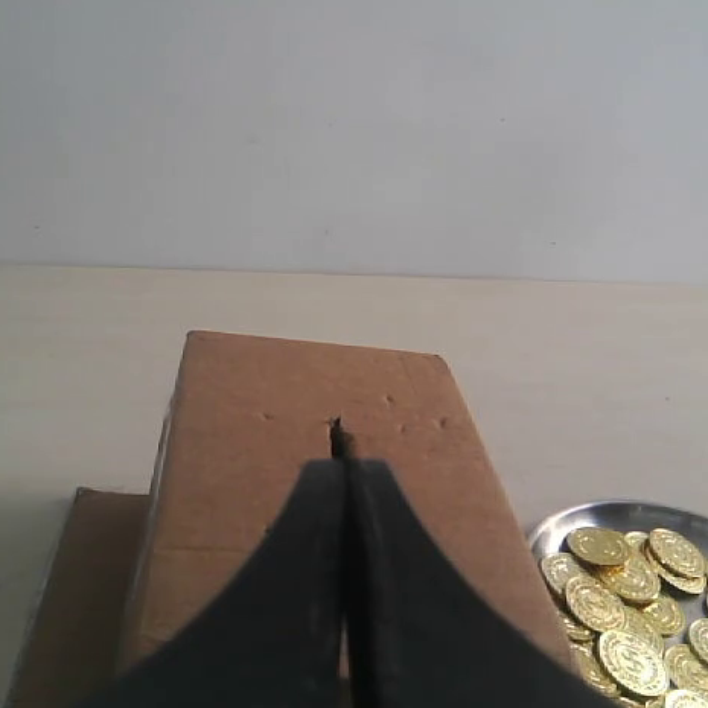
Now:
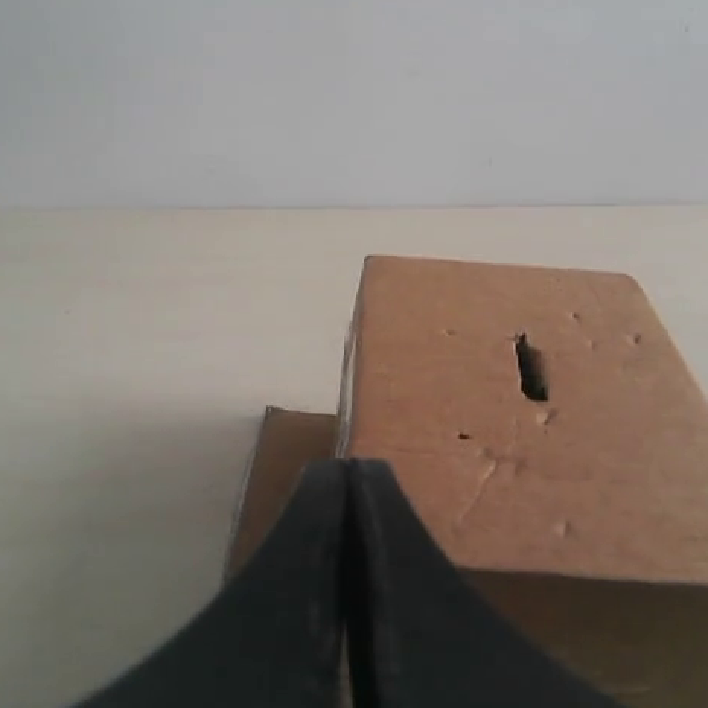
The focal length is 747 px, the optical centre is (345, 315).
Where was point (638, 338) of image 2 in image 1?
[444, 422]
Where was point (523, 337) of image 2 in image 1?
[337, 421]
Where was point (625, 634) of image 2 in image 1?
out of view
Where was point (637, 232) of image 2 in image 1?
[458, 307]
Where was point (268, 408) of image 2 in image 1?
[79, 490]
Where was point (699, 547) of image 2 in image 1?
hidden
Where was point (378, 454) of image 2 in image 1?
[179, 553]
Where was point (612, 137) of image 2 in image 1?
[438, 218]
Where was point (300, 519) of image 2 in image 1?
on the gripper
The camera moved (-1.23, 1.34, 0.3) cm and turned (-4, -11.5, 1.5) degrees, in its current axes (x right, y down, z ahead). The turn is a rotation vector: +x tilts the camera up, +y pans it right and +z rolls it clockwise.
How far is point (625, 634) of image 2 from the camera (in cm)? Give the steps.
Same point in image 1: out of view, so can't triangulate
Depth by eye ≈ 21.9 cm
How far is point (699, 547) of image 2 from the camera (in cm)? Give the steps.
Same point in image 1: hidden, so can't triangulate
Depth by eye ≈ 22.1 cm
